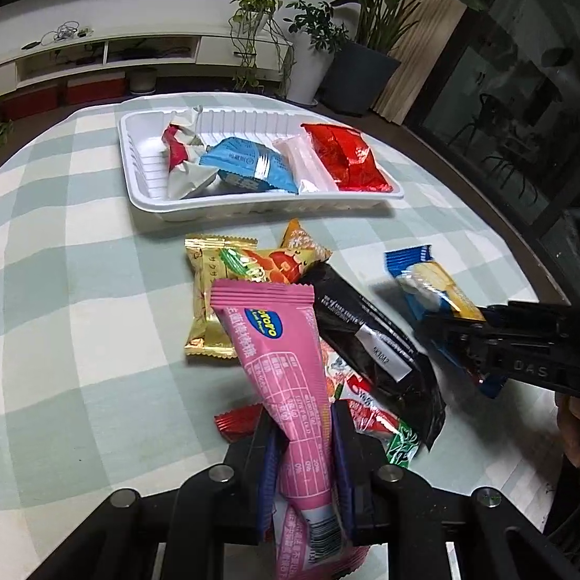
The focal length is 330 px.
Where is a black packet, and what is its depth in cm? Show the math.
Pixel: (383, 355)
Edge pixels: (301, 277), (444, 420)
Span in the image = √((444 - 301)² + (420 - 277)²) = 202 px
True span ≈ 13.3 cm
Depth = focal length × true span / span in the image = 330 × 13.3 / 202 = 21.7 cm
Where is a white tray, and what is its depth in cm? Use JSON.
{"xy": [146, 156], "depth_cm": 28.0}
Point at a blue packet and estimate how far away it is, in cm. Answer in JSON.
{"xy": [246, 164], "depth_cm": 23.9}
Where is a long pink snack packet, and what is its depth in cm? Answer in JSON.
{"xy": [269, 325], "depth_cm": 11.4}
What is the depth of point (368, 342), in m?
0.202
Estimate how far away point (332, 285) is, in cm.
21.5
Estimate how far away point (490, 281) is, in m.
0.349
